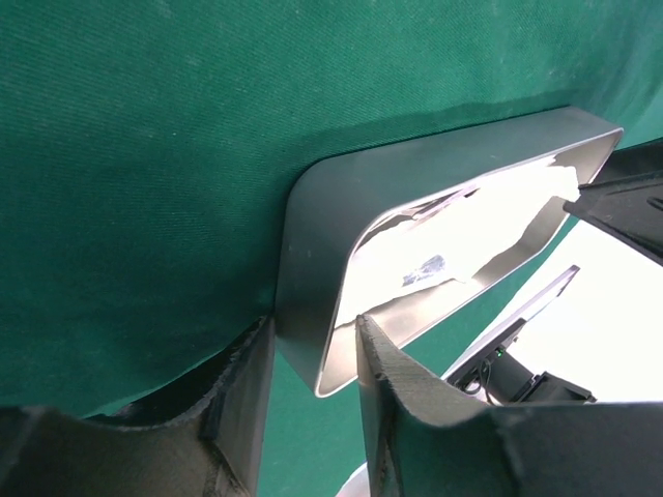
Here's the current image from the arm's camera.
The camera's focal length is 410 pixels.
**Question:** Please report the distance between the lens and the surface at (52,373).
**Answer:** Relative to the camera, the surface at (52,373) sits at a depth of 101 mm.

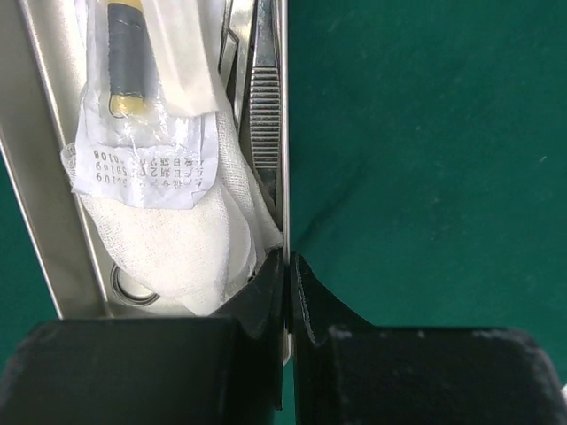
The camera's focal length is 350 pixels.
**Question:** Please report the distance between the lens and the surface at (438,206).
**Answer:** Relative to the camera, the surface at (438,206) sits at a depth of 204 mm.

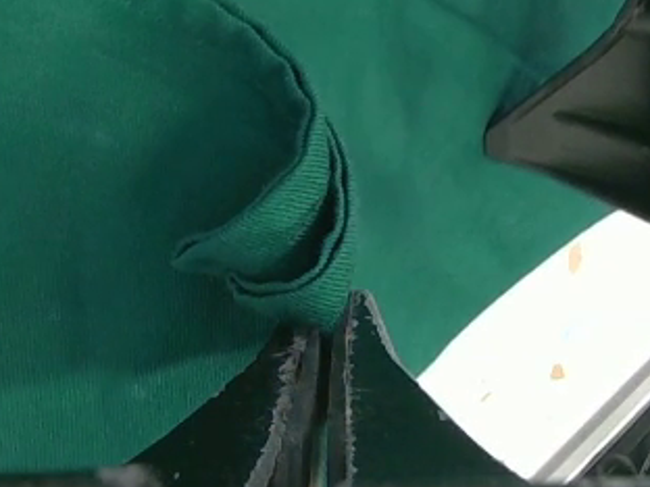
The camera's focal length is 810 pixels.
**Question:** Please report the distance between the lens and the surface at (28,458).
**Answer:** Relative to the camera, the surface at (28,458) sits at a depth of 204 mm.

